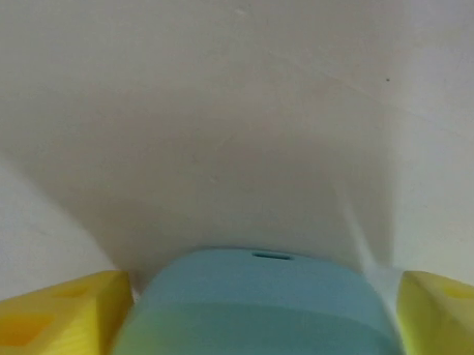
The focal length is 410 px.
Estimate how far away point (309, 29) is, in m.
0.08
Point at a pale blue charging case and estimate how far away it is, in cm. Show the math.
Location: (242, 322)
Edge pixels: (126, 322), (391, 322)
Span in pixels = 391 - 126 = 265 px
Actual span ≈ 5.0 cm
Distance from the camera = focal length · actual span / span in pixels = 410 · 5.0 / 265 = 7.7 cm
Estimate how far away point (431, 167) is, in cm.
8.8
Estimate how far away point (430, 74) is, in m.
0.08
